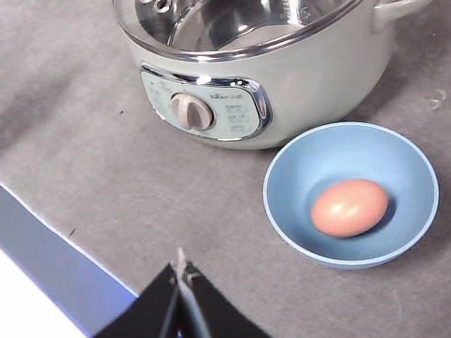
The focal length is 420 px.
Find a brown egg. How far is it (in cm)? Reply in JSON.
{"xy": [350, 207], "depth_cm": 32.6}
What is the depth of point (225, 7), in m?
0.452
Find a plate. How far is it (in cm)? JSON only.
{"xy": [286, 188], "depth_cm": 35.5}
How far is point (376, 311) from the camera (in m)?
0.320
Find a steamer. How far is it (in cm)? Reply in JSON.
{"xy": [267, 72], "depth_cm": 30.4}
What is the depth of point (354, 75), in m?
0.336
